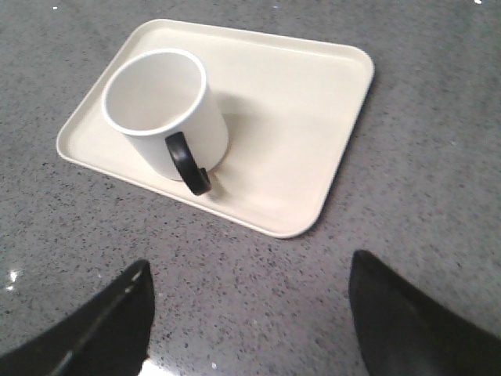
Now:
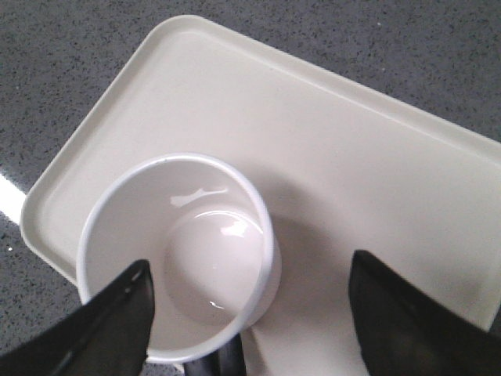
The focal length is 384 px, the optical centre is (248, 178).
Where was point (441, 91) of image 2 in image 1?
[315, 31]
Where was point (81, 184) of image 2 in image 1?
[95, 124]
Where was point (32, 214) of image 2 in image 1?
[64, 143]
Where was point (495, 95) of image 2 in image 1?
[345, 27]
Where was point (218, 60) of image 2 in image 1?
[178, 42]
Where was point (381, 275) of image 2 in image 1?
on the gripper
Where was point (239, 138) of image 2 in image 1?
hidden
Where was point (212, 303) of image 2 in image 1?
hidden
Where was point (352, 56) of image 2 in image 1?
[261, 24]
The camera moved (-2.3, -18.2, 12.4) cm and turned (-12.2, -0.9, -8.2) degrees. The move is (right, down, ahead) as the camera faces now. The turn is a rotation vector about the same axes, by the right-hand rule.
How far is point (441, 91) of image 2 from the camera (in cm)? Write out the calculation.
Same point in image 1: (315, 31)
Lens distortion: small
With the camera's turn undone = (315, 31) rotated by (12.2, 0.9, 8.2) degrees = (358, -60)
Parallax in y = -60 - 91 = -151 px
Pixels from centre = -60 - 178 = -238 px
Depth = (focal length * move down - pixels from centre * move ahead) / parallax = (384 * (-18.2) - (-238) * 12.4) / (-151) = (-6988.8 - (-2951.2)) / (-151) = -4037.6 / (-151) = 26.7 cm
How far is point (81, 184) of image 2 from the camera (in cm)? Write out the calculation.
Same point in image 1: (95, 124)
Lens distortion: small
With the camera's turn undone = (95, 124) rotated by (12.2, 0.9, 8.2) degrees = (109, 15)
Parallax in y = 15 - 184 = -169 px
Pixels from centre = 15 - 178 = -163 px
Depth = (focal length * move down - pixels from centre * move ahead) / parallax = (384 * (-18.2) - (-163) * 12.4) / (-169) = (-6988.8 - (-2021.2)) / (-169) = -4967.6 / (-169) = 29.4 cm
